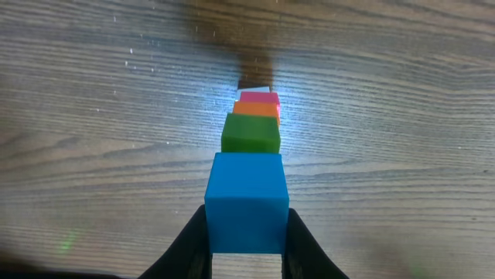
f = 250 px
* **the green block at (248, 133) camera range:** 11cm
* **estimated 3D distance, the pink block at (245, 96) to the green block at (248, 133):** 6cm
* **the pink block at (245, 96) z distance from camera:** 17cm
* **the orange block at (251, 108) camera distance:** 14cm
